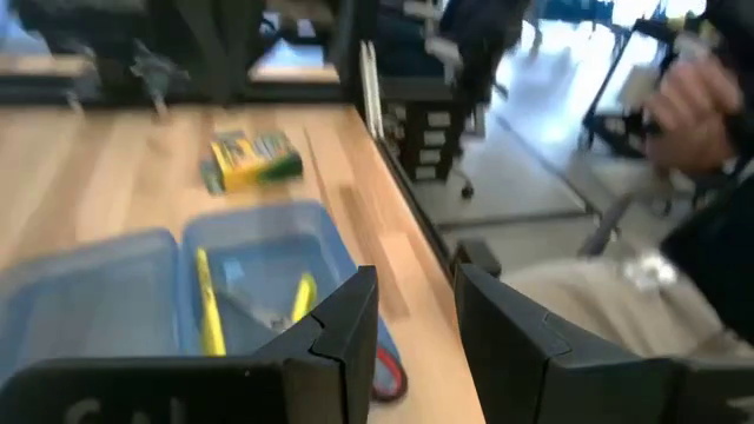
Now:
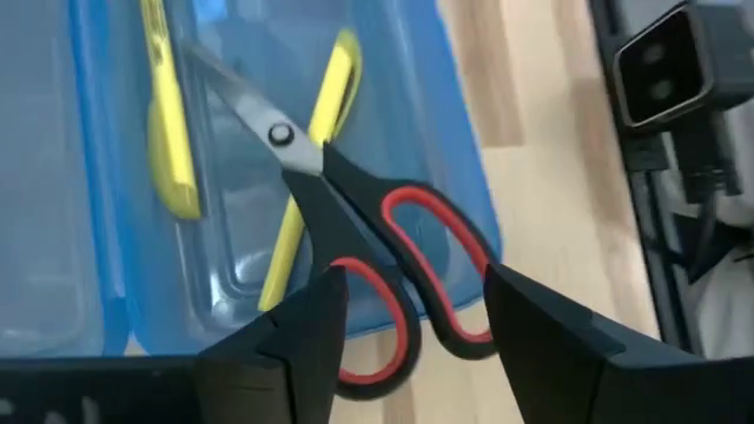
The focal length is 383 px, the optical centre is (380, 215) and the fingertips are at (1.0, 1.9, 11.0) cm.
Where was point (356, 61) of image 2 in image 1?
[313, 287]
